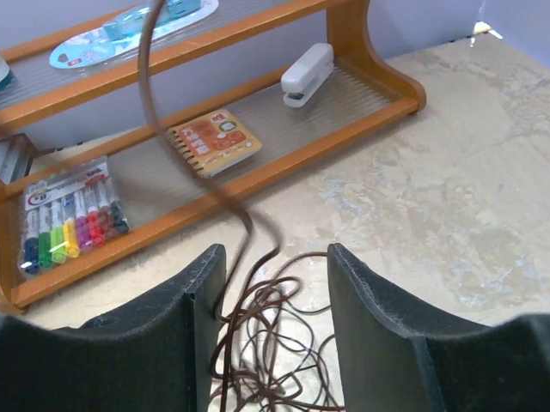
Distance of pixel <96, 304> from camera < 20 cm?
Nope

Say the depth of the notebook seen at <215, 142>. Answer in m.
0.436 m

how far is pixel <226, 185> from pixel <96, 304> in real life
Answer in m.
0.168 m

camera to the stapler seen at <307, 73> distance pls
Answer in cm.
46.2 cm

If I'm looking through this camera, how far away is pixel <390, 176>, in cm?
40.1 cm

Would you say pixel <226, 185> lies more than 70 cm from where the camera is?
Nope

